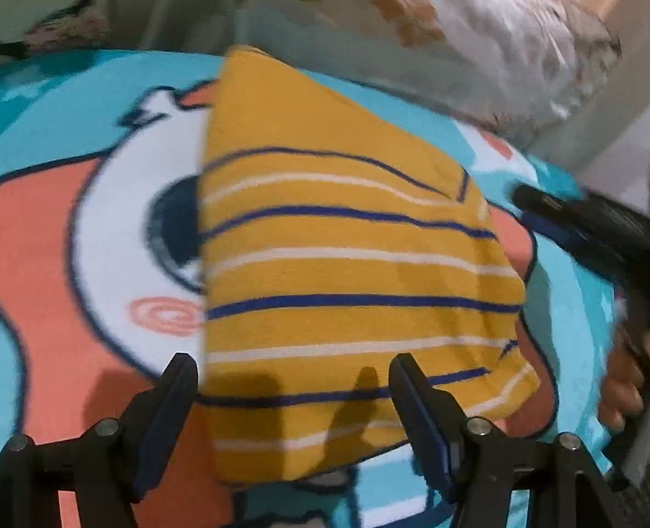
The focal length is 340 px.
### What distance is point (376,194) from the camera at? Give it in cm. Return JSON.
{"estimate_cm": 18.6}

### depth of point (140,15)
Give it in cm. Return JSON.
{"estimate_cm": 25.6}

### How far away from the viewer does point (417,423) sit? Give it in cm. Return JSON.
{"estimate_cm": 8.8}

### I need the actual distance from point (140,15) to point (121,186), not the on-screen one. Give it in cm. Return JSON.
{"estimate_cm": 24.5}

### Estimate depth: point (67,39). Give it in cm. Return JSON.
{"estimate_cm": 20.4}

